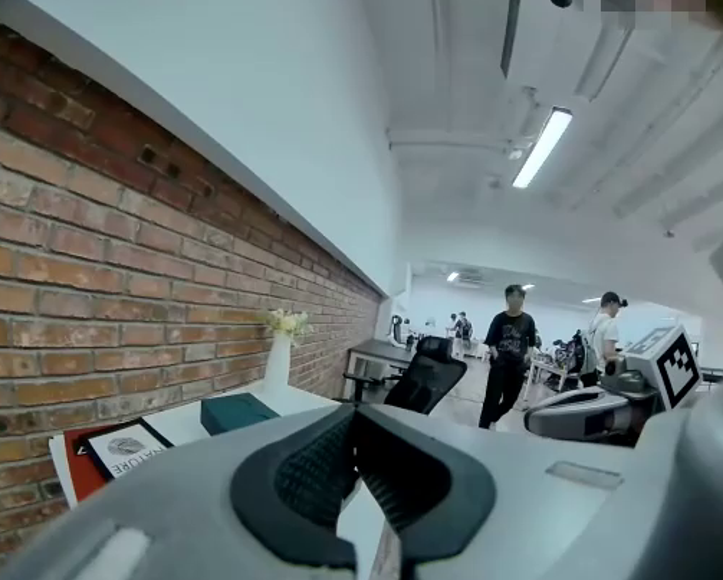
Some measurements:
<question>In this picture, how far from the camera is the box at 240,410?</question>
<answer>45.0 cm</answer>
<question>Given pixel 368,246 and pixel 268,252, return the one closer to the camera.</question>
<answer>pixel 268,252</answer>
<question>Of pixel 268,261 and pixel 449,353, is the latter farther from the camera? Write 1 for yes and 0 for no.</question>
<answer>1</answer>
